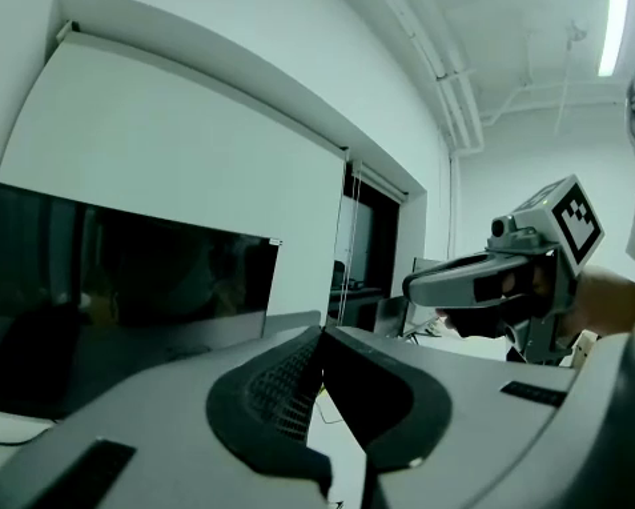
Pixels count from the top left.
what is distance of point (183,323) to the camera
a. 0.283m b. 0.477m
a
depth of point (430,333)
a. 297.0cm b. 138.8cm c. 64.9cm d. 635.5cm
b
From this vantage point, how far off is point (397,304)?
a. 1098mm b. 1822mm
a
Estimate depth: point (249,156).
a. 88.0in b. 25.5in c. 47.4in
b
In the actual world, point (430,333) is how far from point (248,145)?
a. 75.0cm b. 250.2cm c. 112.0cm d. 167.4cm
d
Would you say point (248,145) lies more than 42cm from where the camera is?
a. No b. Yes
b
